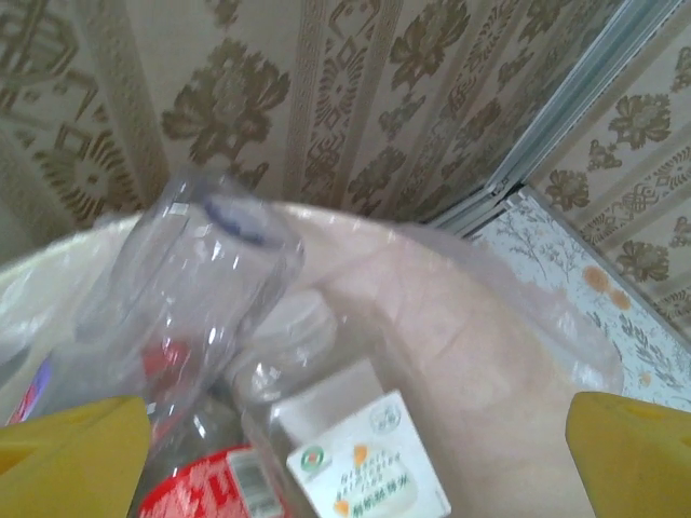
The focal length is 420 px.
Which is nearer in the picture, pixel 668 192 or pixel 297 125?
pixel 297 125

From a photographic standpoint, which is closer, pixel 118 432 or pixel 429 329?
pixel 118 432

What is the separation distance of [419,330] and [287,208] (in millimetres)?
94

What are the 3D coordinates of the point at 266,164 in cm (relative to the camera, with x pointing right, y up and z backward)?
(-5.2, 6.0, -26.3)

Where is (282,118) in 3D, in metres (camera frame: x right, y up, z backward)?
(-0.038, 0.080, -0.237)

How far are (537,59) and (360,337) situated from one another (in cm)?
33.4

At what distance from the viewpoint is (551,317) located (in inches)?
6.81

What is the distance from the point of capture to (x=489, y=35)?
30.8cm

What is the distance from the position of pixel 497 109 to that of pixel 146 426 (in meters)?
0.449

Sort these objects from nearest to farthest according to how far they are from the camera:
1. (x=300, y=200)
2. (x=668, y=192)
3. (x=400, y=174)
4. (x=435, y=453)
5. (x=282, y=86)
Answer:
(x=282, y=86) → (x=435, y=453) → (x=300, y=200) → (x=400, y=174) → (x=668, y=192)

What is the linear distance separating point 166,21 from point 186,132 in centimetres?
5.6

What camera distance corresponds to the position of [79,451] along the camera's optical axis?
2.82 inches

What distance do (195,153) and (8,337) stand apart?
0.377 feet

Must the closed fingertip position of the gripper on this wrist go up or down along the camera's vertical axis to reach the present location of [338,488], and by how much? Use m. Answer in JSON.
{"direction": "down", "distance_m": 0.076}

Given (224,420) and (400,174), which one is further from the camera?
(400,174)

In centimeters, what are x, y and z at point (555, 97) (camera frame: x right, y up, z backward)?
(26.0, 20.4, -52.6)

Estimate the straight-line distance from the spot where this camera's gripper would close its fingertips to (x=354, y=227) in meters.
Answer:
0.099

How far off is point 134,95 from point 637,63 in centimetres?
53.8

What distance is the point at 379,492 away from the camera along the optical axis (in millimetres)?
208

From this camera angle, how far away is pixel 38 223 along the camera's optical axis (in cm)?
18.8

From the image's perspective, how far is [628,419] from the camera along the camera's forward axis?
3.00 inches

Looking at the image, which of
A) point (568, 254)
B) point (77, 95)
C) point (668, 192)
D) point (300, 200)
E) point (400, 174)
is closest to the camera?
point (77, 95)

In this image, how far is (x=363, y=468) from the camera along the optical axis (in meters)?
0.204

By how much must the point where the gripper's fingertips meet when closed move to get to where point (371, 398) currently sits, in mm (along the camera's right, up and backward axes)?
(10, -37, -122)

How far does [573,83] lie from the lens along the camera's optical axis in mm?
505

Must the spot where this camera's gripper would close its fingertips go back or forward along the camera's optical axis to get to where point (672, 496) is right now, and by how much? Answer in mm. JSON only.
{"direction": "back", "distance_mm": 28}

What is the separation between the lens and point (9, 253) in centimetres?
19.0
